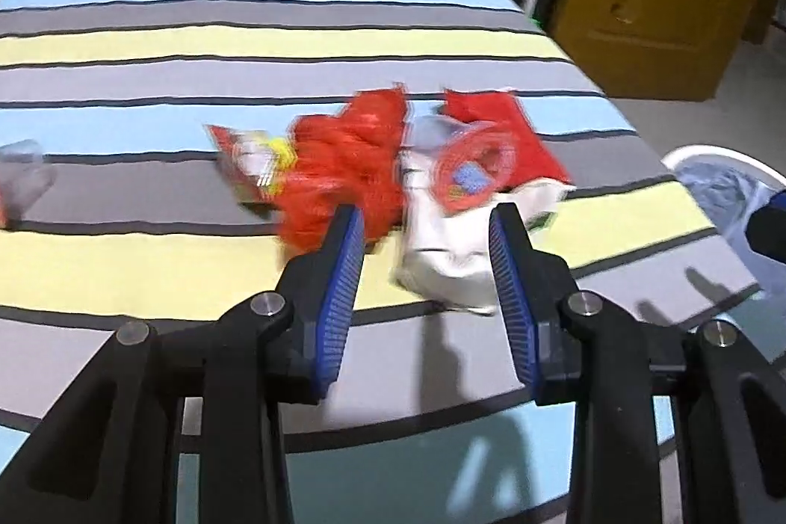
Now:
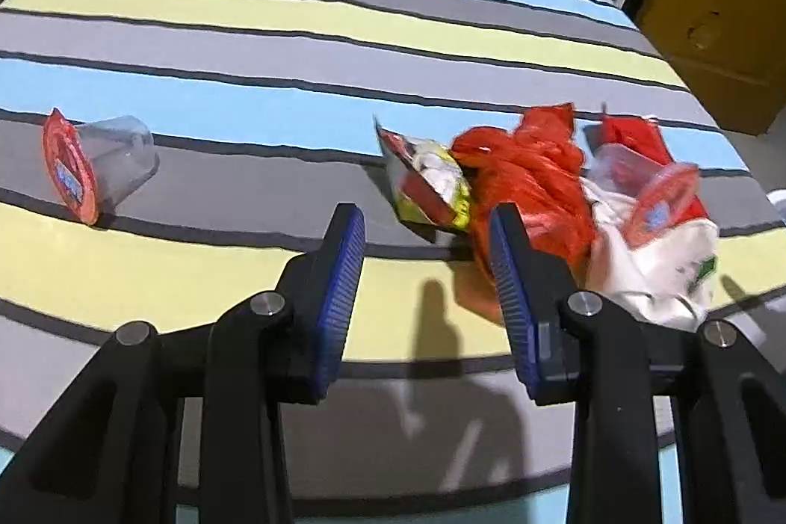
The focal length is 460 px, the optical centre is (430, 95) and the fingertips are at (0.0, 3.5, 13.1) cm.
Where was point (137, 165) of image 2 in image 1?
[39, 180]
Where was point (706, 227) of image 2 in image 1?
[548, 186]
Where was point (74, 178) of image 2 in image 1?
out of view
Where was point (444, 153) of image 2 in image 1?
[270, 141]
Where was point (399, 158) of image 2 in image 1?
[224, 148]
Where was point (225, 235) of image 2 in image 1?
[99, 227]
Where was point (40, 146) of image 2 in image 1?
out of view
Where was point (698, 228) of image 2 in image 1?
[540, 188]
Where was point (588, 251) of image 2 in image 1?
[399, 216]
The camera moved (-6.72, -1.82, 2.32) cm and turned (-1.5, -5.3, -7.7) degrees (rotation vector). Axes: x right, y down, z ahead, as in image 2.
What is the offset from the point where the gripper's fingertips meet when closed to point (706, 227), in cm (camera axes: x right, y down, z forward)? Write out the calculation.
In image 1: (548, 186)
Lens distortion: too large to triangulate
Depth ~ 19.8 cm
Right of the camera ~ 14.1 cm
Down from the camera ~ 6.7 cm
Offset = (right, down, depth) - fingertips = (14.1, 6.7, 19.8) - (0.0, 3.5, 13.1) = (14.1, 3.2, 6.7) cm
Between the fingers? no
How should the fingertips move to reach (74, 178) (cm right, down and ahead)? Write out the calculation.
In image 1: out of view, so can't triangulate
Depth ~ 13.6 cm
Right of the camera ~ -13.8 cm
Down from the camera ~ 3.2 cm
Offset = (right, down, depth) - fingertips = (-13.8, 3.2, 13.6) - (0.0, 3.5, 13.1) = (-13.8, -0.3, 0.5) cm
Between the fingers? no
